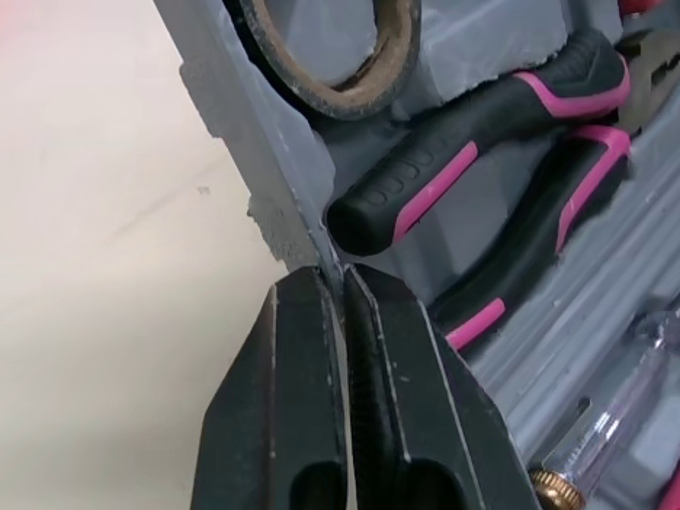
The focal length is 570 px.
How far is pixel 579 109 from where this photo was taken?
0.15 metres

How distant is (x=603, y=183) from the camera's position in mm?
161

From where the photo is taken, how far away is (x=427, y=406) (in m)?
0.06

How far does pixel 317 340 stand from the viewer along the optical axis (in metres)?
0.07

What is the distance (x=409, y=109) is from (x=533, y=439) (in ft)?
0.27

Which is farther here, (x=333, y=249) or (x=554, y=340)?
(x=554, y=340)

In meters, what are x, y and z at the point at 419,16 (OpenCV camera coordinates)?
(0.016, -0.048, 0.118)

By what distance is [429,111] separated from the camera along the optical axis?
12.7 centimetres

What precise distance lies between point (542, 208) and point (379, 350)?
95mm

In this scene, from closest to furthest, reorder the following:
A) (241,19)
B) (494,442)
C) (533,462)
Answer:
(494,442) → (241,19) → (533,462)

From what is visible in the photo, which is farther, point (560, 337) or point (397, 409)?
point (560, 337)

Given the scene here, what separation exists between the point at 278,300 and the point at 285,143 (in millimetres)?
29

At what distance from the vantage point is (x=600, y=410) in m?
0.14

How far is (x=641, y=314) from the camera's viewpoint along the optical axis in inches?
6.34

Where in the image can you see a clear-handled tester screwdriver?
[641,361]

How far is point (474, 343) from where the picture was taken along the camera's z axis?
139 millimetres

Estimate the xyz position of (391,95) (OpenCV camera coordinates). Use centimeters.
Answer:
(1.0, -3.1, 11.5)

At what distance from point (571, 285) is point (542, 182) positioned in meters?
0.03
